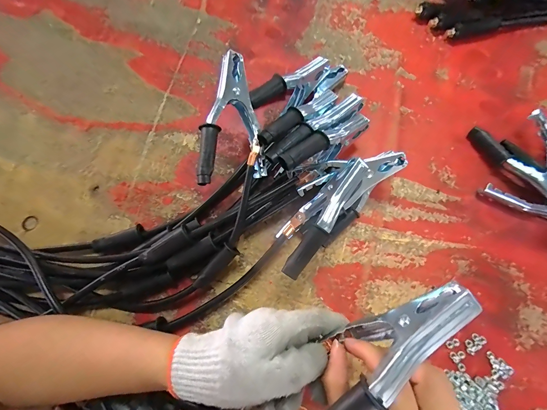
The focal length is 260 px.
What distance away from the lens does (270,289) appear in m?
0.328

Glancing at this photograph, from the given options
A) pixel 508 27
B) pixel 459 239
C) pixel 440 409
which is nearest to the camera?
pixel 440 409

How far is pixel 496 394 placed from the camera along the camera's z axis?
29.0 cm

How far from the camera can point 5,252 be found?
0.310 meters

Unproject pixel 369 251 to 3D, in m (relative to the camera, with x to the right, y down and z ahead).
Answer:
(0.123, 0.060, 0.337)

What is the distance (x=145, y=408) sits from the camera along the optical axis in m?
0.271

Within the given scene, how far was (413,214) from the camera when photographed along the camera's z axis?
0.349m

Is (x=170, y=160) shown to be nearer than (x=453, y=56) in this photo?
Yes

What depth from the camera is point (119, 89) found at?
0.414 metres

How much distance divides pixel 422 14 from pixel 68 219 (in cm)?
61.5

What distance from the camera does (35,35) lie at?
1.498 feet

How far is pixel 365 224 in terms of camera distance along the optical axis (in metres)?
0.346

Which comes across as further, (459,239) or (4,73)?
(4,73)

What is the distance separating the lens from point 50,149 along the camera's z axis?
1.248 ft

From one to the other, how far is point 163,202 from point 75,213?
0.120 meters

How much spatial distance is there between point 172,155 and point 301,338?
0.967ft

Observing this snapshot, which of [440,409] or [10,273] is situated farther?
[10,273]

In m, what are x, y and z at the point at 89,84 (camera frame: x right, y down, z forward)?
(-0.292, -0.192, 0.417)

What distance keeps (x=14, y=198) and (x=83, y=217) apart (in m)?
0.104

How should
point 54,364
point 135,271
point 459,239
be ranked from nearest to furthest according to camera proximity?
point 54,364 → point 135,271 → point 459,239

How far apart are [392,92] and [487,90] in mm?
147

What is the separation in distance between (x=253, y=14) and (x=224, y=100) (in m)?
0.270

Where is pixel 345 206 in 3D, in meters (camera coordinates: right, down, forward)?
(0.086, 0.001, 0.315)
